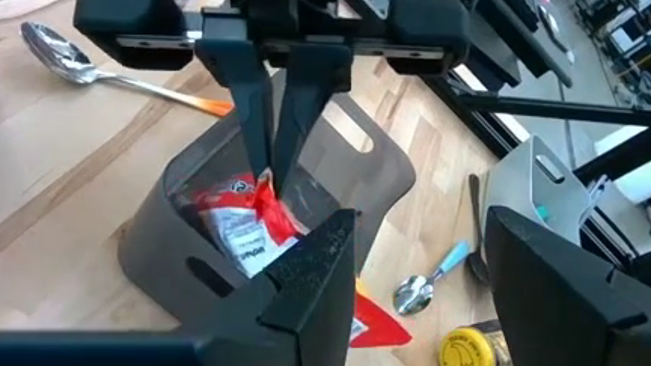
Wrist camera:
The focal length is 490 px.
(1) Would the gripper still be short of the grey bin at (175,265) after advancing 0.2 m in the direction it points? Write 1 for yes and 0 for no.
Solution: 0
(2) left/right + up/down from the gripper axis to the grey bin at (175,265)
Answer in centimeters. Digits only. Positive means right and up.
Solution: (-11.7, -9.2)
